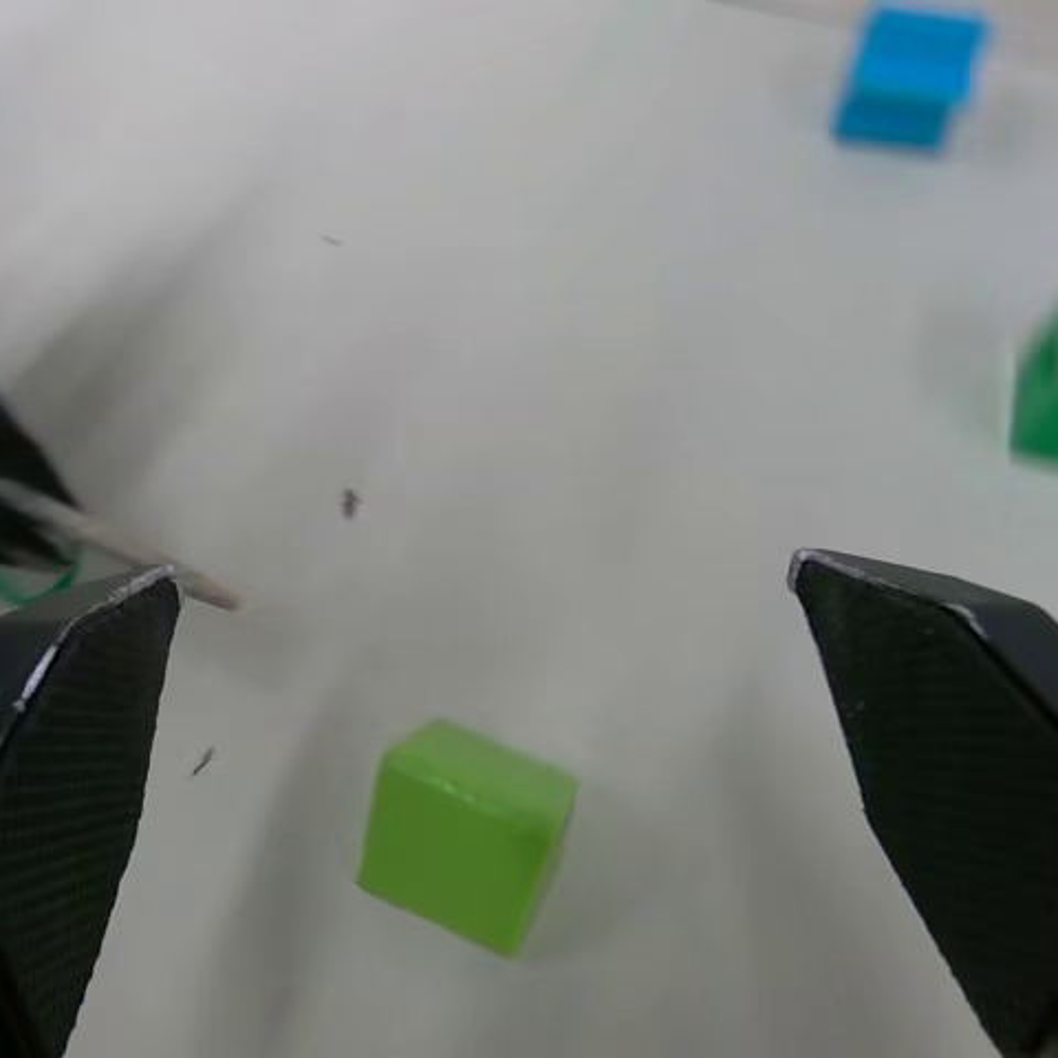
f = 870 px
how wide the light green block at (x=472, y=814) is? Roughly is fine. Answer: roughly 3 cm
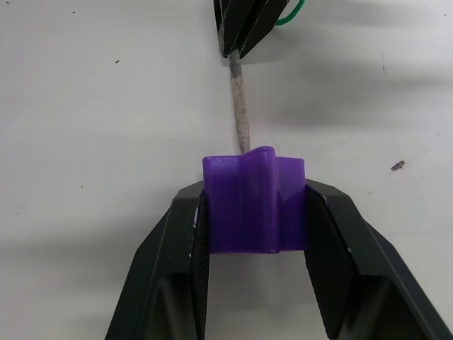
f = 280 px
how wide the small purple plastic block is? Roughly is fine. Answer: roughly 3 cm
